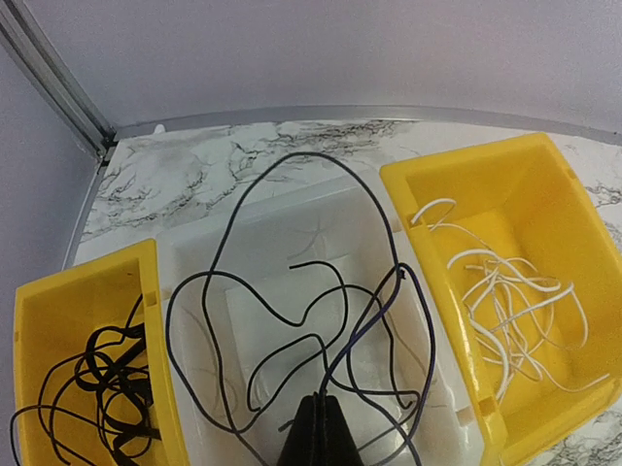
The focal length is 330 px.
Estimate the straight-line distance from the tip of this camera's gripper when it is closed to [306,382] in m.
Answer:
0.106

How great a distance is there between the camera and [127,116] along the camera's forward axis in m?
0.327

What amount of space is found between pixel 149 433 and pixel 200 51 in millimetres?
312

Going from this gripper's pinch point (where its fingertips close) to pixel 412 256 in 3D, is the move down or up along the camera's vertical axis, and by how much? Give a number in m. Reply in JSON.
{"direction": "up", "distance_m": 0.045}

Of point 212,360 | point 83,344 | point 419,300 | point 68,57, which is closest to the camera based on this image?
point 419,300

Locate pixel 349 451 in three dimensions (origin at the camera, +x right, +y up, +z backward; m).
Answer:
(0.007, -0.047, -0.062)

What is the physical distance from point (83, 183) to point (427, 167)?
392 millimetres

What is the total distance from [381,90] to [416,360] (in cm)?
24.6

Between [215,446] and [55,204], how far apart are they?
1.097ft

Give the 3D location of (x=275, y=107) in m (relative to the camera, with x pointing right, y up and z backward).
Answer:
(-0.042, 0.133, -0.310)

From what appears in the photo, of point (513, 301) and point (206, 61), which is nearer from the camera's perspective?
point (513, 301)

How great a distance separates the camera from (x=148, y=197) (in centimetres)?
27.0

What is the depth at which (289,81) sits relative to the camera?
0.937 feet

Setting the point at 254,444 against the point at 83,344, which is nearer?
the point at 254,444

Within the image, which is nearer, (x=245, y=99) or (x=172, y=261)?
(x=172, y=261)

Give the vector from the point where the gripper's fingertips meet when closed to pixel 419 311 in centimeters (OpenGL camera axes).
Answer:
(4.2, 2.3, -3.9)

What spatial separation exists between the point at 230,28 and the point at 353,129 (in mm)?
141

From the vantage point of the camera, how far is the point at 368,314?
8.13 inches

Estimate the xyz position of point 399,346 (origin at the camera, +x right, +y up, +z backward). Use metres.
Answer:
(0.048, -0.061, -0.178)

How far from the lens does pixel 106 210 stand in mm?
271

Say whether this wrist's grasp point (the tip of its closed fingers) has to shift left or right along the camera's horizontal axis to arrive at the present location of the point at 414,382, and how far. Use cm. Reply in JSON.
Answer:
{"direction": "right", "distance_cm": 5.2}

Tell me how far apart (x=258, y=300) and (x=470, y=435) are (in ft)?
0.512

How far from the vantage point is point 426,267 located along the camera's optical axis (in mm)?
138

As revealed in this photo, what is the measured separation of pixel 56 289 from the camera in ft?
0.507

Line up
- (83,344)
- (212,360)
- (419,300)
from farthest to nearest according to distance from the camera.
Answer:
(83,344) → (212,360) → (419,300)

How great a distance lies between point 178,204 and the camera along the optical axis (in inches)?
10.33

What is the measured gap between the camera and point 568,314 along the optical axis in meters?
0.172
